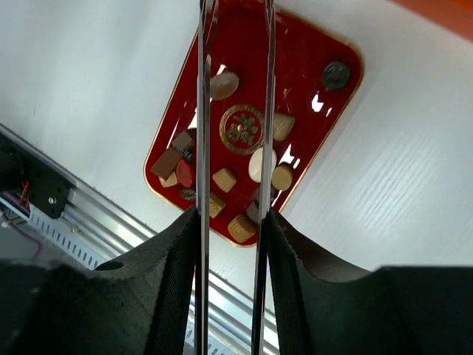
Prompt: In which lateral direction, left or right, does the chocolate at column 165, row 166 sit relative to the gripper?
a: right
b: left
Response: b

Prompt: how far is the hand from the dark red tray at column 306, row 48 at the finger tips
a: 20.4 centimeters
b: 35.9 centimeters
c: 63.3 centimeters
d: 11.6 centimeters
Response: a

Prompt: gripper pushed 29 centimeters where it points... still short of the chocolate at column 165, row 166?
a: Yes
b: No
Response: b

